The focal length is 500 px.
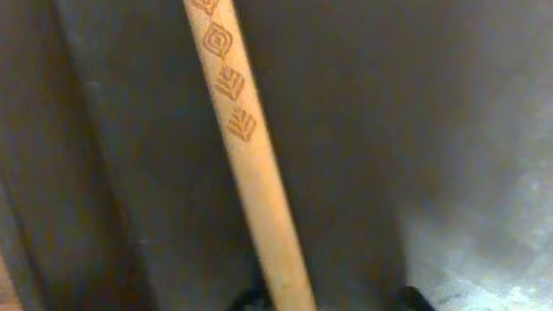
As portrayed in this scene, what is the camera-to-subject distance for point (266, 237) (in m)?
0.087

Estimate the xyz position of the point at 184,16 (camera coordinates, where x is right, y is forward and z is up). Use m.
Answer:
(-0.015, 0.086, 0.024)

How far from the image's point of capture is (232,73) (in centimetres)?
8.1

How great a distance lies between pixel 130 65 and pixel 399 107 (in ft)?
0.154

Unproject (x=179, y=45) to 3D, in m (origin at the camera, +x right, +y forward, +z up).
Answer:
(-0.016, 0.087, 0.019)

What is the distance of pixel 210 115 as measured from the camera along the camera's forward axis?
0.296 feet

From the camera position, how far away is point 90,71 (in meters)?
0.087

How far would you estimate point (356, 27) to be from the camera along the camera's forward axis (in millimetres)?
85

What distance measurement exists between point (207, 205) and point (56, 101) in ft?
0.101

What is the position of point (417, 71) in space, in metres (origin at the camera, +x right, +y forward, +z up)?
(0.025, 0.086, 0.015)

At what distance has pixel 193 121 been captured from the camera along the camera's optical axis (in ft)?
0.296

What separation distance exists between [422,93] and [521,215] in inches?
1.18

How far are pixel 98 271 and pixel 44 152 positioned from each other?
0.076 ft

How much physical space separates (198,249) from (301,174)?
0.078 feet

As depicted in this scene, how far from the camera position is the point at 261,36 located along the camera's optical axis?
3.39 inches

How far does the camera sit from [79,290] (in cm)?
9.3

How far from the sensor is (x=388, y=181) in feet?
0.296

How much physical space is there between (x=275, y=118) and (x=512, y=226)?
0.048m
